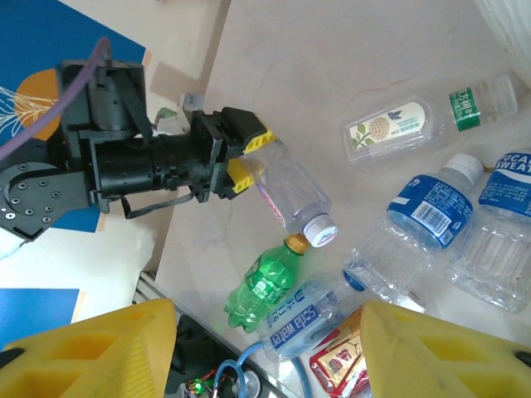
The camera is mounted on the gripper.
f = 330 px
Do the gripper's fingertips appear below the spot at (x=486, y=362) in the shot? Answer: No
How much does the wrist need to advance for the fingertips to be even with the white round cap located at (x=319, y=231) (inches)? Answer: About 8.2 inches
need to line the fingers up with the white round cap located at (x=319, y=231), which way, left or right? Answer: Right
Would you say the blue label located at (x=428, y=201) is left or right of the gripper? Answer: Right
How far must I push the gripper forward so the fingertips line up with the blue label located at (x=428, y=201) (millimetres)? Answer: About 190 millimetres
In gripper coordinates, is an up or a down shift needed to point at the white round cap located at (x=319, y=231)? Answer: Down
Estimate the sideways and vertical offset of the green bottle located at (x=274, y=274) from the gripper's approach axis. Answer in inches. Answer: 0.4 inches to the right; 7.8 inches down
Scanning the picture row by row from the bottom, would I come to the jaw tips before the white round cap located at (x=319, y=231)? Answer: Yes
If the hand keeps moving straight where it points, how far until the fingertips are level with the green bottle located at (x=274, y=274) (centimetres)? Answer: About 25.9 centimetres
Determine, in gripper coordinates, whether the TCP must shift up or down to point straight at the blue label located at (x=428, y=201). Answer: Down
